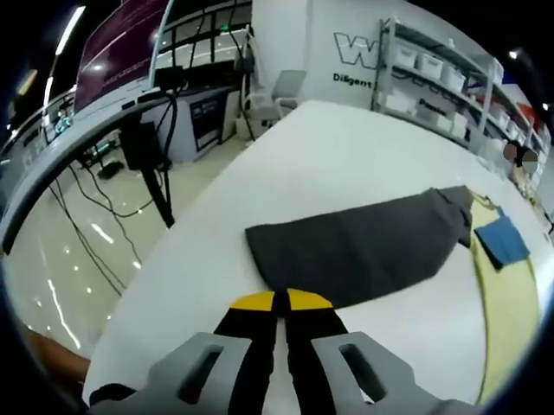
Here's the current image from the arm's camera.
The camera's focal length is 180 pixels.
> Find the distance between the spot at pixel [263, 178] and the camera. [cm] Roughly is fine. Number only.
24
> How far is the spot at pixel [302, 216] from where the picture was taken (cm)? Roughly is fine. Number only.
19
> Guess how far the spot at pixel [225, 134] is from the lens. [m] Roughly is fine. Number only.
2.21
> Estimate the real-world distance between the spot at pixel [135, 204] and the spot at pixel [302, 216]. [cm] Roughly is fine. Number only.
185
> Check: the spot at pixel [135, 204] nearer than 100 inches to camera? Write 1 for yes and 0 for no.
1
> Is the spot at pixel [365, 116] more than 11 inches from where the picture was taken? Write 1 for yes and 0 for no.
1
